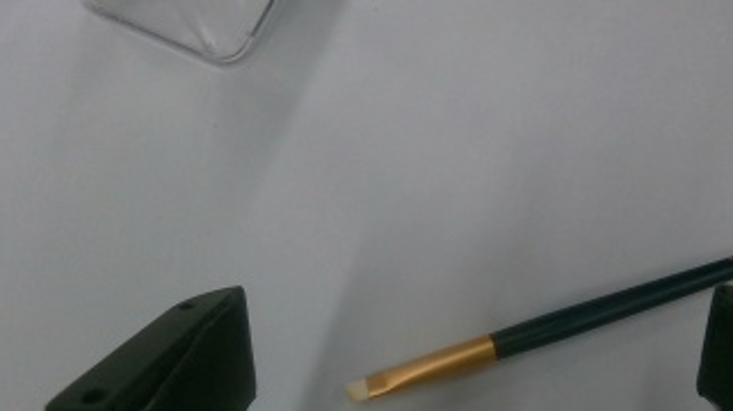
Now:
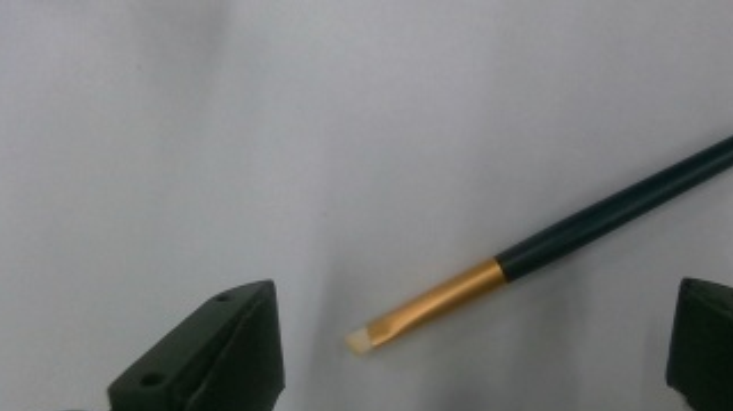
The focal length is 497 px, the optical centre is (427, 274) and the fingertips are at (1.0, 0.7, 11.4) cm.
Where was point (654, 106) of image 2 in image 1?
[641, 230]
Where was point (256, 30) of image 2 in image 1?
[321, 116]
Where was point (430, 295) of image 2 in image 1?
[428, 359]
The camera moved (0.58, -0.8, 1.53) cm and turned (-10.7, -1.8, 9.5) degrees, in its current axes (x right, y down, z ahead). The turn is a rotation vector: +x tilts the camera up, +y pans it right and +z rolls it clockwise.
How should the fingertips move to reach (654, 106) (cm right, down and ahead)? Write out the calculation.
Match in image 1: (641, 230)
Lens distortion: small, but the shift is too small to rely on once the turn is undone
Estimated depth ~ 12.2 cm
Right of the camera = (x - centre x) * depth / focal length = (654 - 427) * 12.2 / 497 = 5.6 cm
Down from the camera = (y - centre y) * depth / focal length = (106 - 274) * 12.2 / 497 = -4.1 cm
Offset = (right, down, depth) - fingertips = (5.6, -4.1, 12.2) - (1.0, 0.7, 11.4) = (4.6, -4.8, 0.8) cm
Is that point where the fingertips would close? no
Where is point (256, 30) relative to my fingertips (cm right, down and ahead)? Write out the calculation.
Match in image 1: (321, 116)
Lens distortion: small
Without the rotation = (321, 116) rotated by (10.7, 1.8, -9.5) degrees = (295, 29)
Parallax in x = 295 - 256 = 39 px
Pixels from centre = 295 - 427 = -132 px
Depth = (focal length * move right - pixels from centre * move ahead) / parallax = (497 * 0.58 - (-132) * 1.53) / 39 = (288.26 - (-201.96)) / 39 = 490.22 / 39 = 12.6 cm
Right of the camera = (x - centre x) * depth / focal length = (256 - 427) * 12.6 / 497 = -4.3 cm
Down from the camera = (y - centre y) * depth / focal length = (30 - 274) * 12.6 / 497 = -6.2 cm
Offset = (right, down, depth) - fingertips = (-4.3, -6.2, 12.6) - (1.0, 0.7, 11.4) = (-5.3, -6.9, 1.2) cm
Is that point where the fingertips would close? no
